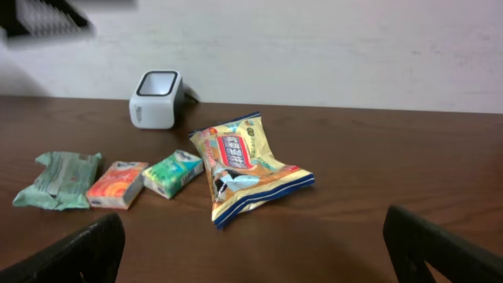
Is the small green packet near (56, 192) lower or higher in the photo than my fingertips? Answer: Higher
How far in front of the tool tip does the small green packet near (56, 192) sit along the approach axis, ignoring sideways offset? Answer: 180 millimetres
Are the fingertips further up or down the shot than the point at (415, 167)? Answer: Down
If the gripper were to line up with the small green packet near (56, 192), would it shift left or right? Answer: Left
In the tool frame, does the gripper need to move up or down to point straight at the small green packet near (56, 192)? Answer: Down
